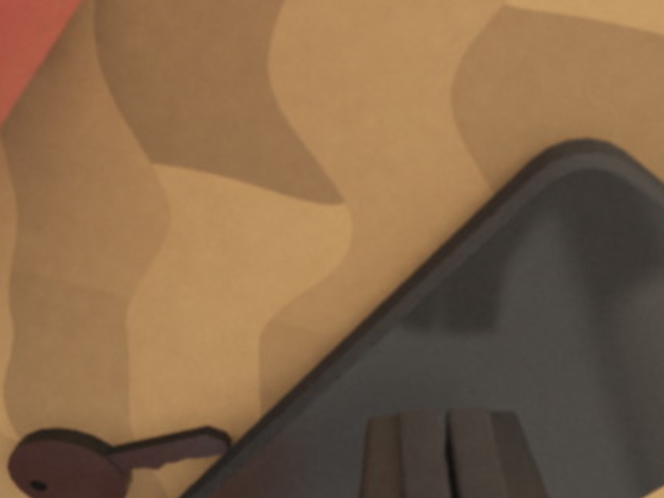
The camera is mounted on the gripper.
Measured from the camera, the point at 16,462 is 17 centimeters away.
Measured point to point, the point at 16,178 and the phone at 540,333 are 10 centimeters apart.
Going straight from the point at 533,109 to the key at 98,465 covers 13 centimeters.
Between the phone at 540,333 and the key at 98,465, the object deeper in the scene is the key.
